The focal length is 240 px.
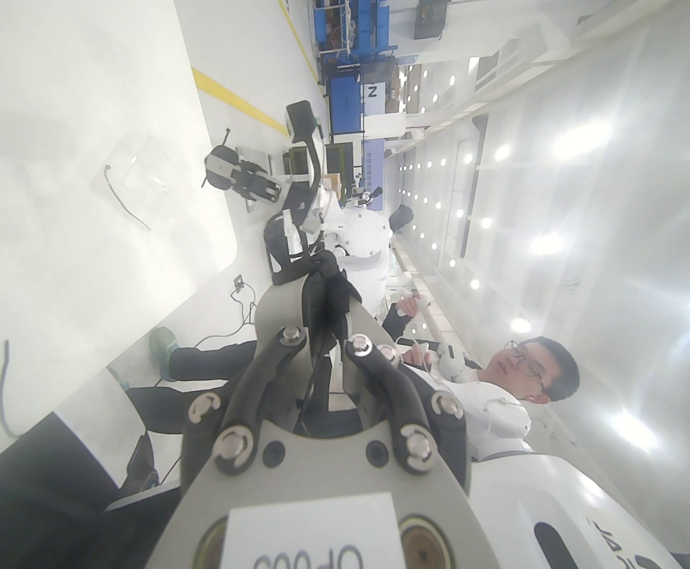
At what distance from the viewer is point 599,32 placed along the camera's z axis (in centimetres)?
337.3

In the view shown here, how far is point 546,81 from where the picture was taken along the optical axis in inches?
155.59

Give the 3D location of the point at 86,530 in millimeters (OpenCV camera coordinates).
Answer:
(-482, 487, 471)

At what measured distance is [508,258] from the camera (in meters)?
4.519

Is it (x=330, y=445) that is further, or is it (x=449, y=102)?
(x=449, y=102)

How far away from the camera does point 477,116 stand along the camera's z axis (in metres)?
5.259

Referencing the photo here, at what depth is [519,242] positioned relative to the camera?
431.4 centimetres

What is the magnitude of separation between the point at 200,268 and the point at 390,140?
675.1 centimetres

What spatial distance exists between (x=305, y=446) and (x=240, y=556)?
0.021 metres

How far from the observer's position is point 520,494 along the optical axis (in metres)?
0.308

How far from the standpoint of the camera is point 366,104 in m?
5.484

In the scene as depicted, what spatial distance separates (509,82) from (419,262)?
395.4 centimetres

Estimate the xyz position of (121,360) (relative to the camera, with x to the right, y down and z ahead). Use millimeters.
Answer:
(-849, 312, 967)

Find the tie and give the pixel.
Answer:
(226, 137)

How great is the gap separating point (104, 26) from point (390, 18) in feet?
19.800

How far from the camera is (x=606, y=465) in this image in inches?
128.36

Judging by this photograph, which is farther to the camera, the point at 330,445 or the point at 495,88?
the point at 495,88

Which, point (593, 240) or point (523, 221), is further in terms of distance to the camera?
point (523, 221)
